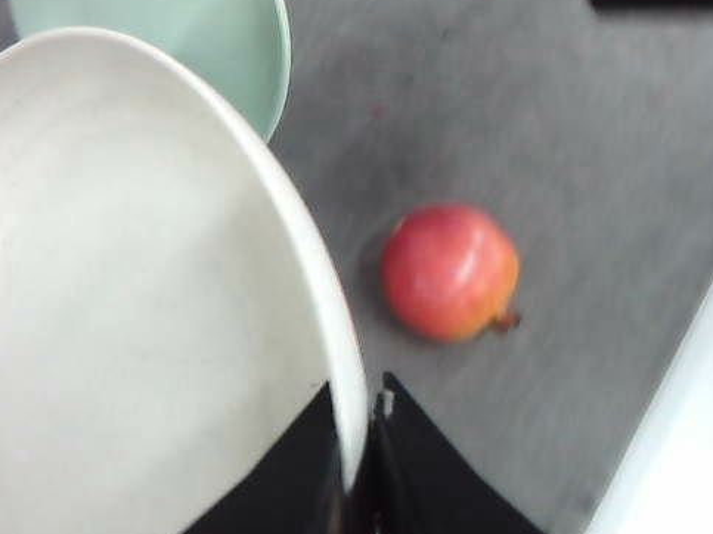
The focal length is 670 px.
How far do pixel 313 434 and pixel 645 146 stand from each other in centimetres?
45.2

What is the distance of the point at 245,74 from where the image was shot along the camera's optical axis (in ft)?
1.28

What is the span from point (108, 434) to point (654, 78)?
477mm

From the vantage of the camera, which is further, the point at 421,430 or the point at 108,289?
the point at 108,289

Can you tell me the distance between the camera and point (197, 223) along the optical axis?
0.16 metres

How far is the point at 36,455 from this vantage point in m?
0.20

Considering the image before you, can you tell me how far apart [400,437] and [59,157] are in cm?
14.3

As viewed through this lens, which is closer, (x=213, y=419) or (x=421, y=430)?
(x=421, y=430)

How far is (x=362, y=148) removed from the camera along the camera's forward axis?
0.48 m

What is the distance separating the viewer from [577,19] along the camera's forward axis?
52.7 cm

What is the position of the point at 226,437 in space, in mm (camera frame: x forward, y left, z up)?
(154, 29, -39)

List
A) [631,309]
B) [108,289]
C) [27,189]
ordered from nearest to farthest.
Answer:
1. [108,289]
2. [27,189]
3. [631,309]

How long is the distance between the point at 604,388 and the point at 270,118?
0.26 m

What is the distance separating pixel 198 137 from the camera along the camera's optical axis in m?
0.16

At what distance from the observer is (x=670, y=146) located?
484 millimetres

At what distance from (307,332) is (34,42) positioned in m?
0.11

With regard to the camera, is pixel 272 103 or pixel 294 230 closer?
pixel 294 230

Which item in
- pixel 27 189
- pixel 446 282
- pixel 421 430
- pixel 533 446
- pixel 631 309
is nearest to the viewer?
pixel 421 430

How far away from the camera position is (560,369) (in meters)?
0.42

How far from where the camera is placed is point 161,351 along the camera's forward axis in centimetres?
16.9

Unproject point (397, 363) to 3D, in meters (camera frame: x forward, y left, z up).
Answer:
(0.420, -0.026, -0.060)

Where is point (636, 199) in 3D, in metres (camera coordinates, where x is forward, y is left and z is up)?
(0.466, -0.196, 0.047)

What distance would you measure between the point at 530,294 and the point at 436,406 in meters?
0.10
